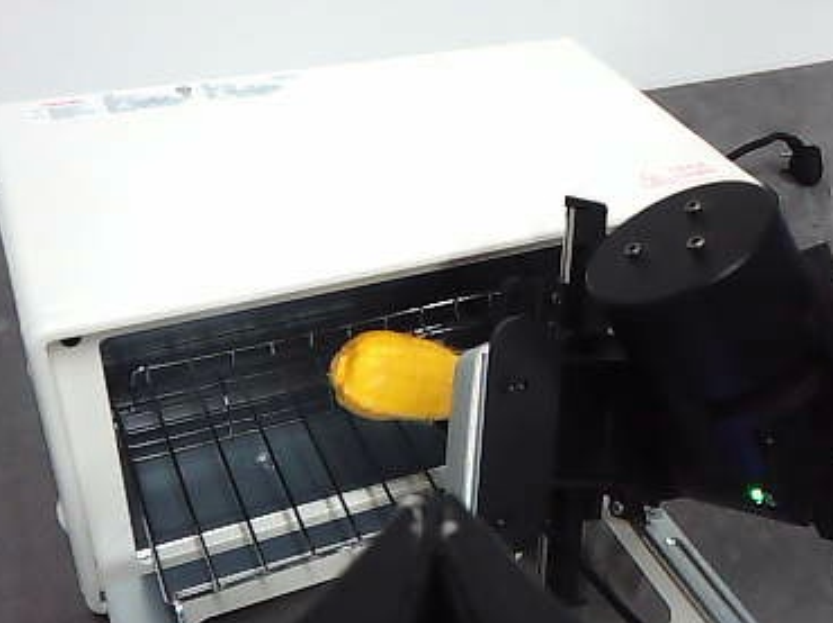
lateral correction for the oven near 327,163: left
depth at the oven near 327,163: 50.4 centimeters
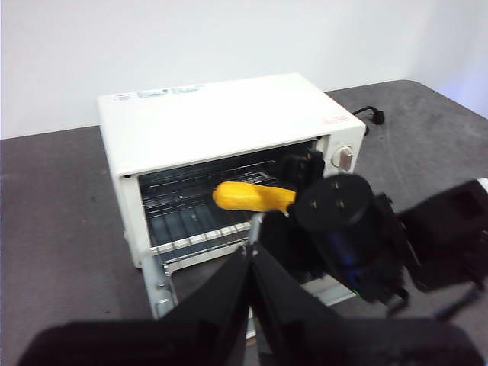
lateral correction for the oven: left
depth at the corn: 47.5 centimeters
